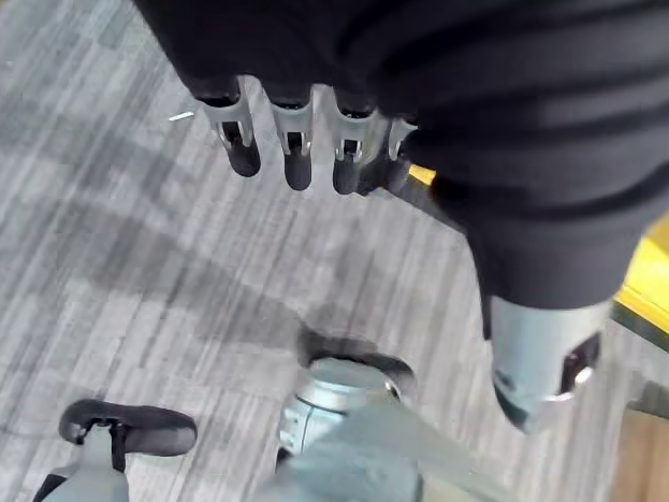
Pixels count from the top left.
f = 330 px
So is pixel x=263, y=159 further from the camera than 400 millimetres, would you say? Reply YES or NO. YES.
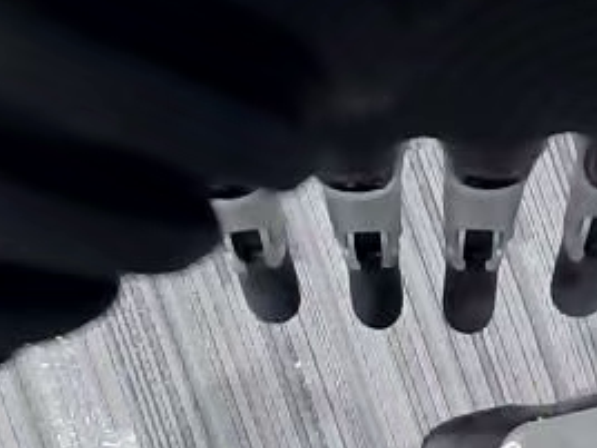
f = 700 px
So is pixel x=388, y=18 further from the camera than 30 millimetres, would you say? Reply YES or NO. YES.
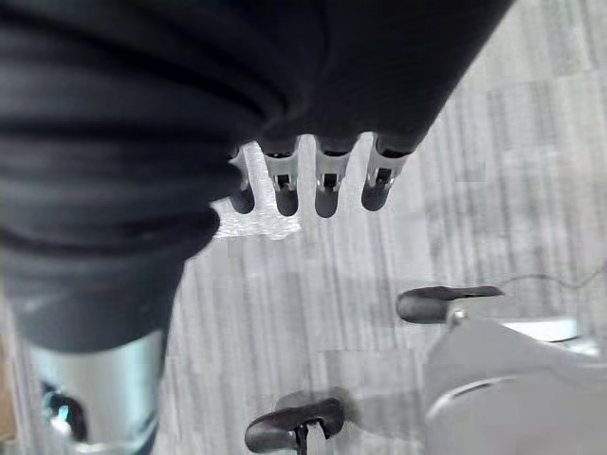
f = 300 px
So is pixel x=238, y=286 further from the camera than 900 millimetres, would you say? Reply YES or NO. NO.
